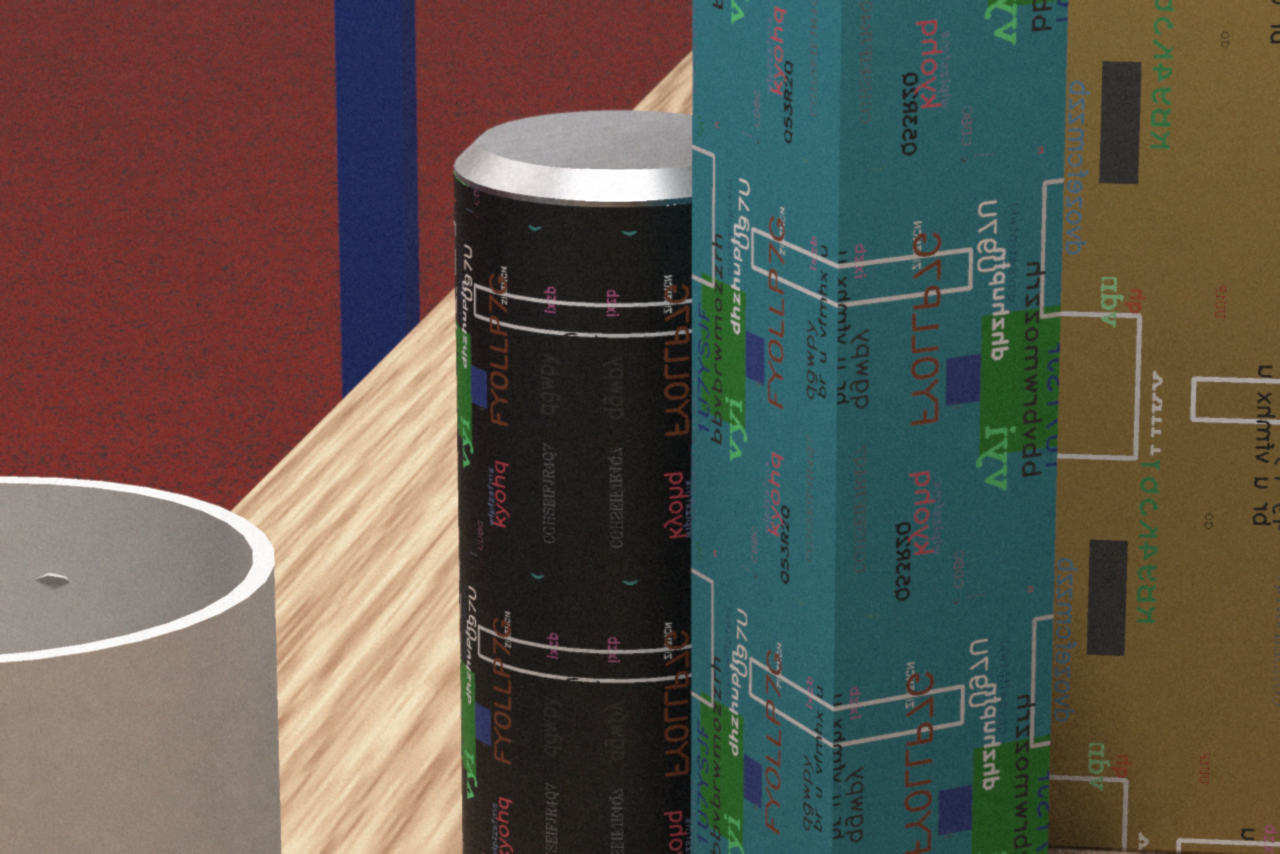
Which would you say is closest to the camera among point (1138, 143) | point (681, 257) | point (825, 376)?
point (825, 376)

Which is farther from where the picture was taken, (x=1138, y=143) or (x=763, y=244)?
(x=1138, y=143)

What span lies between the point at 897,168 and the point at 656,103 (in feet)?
2.460

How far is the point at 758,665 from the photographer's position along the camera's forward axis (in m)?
0.708

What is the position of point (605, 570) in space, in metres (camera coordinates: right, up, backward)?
(-0.006, -0.023, -0.738)

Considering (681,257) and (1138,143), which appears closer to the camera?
(681,257)

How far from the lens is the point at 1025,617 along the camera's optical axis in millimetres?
699

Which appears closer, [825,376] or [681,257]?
[825,376]

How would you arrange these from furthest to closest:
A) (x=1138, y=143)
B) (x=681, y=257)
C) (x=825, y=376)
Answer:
(x=1138, y=143)
(x=681, y=257)
(x=825, y=376)

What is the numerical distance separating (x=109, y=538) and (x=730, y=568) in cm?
9.6

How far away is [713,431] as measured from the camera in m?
0.711

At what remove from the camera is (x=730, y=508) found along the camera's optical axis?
27.93 inches

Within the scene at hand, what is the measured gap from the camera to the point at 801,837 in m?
0.702

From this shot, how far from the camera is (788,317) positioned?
2.245ft

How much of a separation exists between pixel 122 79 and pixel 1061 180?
12.440 feet

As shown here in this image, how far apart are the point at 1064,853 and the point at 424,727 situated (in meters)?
0.133

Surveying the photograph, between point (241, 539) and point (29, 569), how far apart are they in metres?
0.045

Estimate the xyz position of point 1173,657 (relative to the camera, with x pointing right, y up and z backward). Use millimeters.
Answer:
(92, -40, -798)

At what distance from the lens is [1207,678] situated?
798 millimetres

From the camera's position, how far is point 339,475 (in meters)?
1.032

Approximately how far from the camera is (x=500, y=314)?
2.409 ft

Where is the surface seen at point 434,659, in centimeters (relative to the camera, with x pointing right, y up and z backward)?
(-4.1, -4.6, -91.0)

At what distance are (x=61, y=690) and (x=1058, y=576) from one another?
0.762ft
